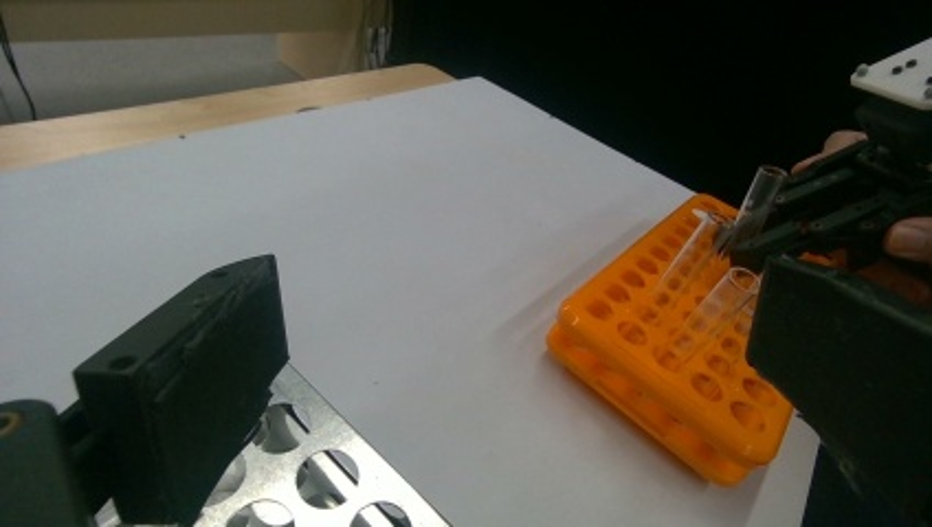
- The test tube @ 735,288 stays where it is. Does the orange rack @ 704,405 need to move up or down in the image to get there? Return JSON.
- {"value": "up"}
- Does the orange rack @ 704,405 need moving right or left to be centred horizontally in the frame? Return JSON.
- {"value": "left"}
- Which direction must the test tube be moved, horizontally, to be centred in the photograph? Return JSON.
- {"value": "left"}
